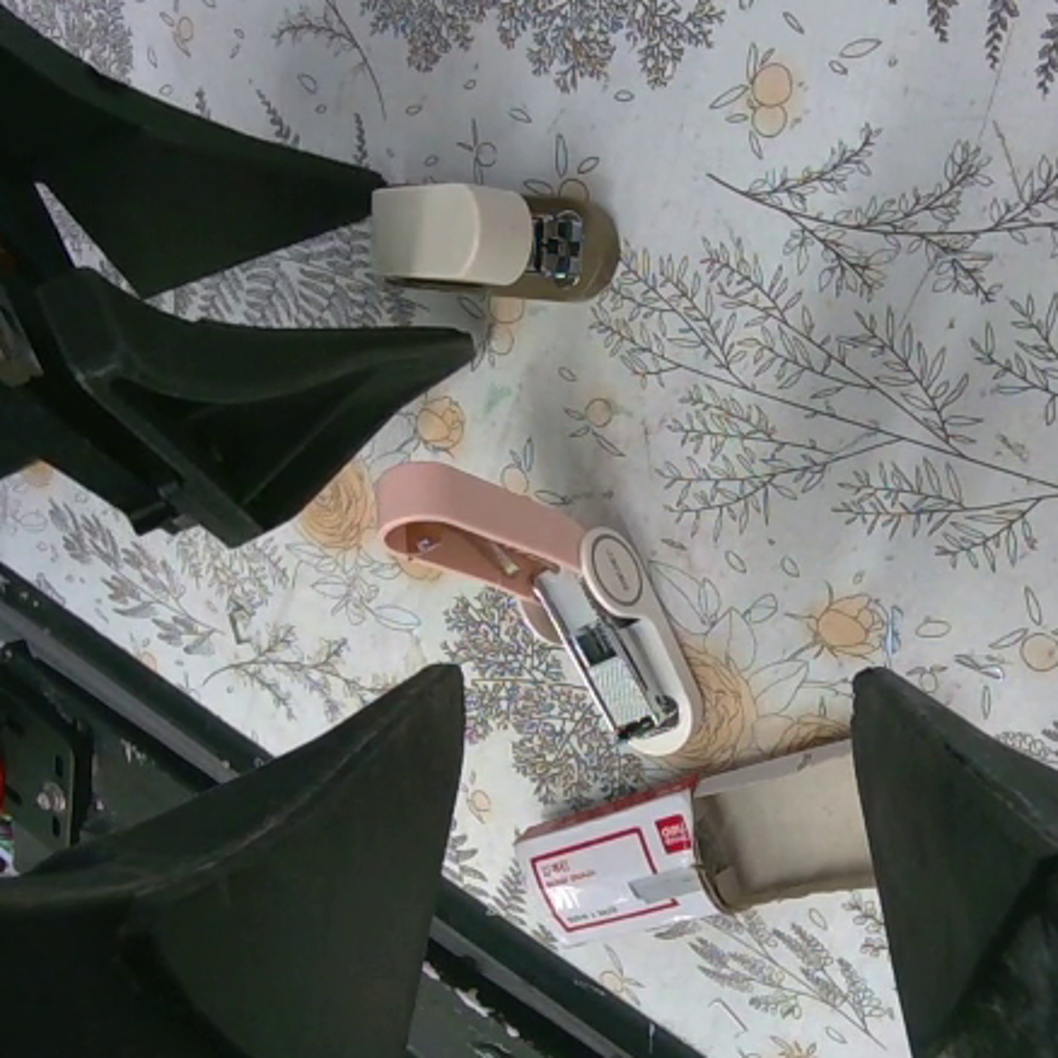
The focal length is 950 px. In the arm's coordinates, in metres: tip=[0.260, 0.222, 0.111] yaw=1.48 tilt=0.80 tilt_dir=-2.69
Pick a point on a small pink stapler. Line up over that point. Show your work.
Small pink stapler: at (580, 583)
Spot straight below the gripper: (858, 566)
Offset right in the picture ≈ -0.069 m
Offset up in the picture ≈ -0.006 m
Picture right, in the arm's axes = (cos(yaw), sin(yaw)) = (cos(1.48), sin(1.48)) = (0.091, 0.996)
Picture up, in the arm's axes = (-sin(yaw), cos(yaw)) = (-0.996, 0.091)
Move = offset right * picture right + offset up * picture up = -0.069 * (0.091, 0.996) + (-0.006) * (-0.996, 0.091) = (0.000, -0.069) m
Target = tip + move = (0.260, 0.222) + (0.000, -0.069) = (0.260, 0.153) m
Length of the move = sqrt(0.000^2 + (-0.069)^2) = 0.069 m
Lined up before moving (within 0.02 m)? 0.069 >= 0.02, so no
